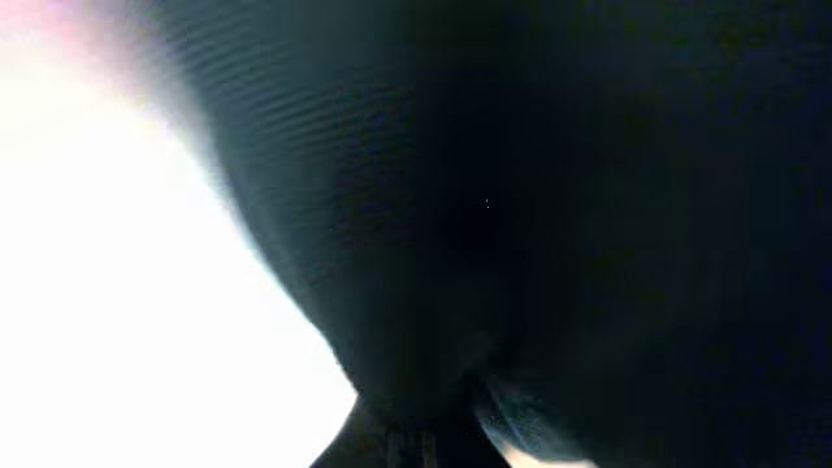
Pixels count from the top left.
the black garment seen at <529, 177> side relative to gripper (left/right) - Right
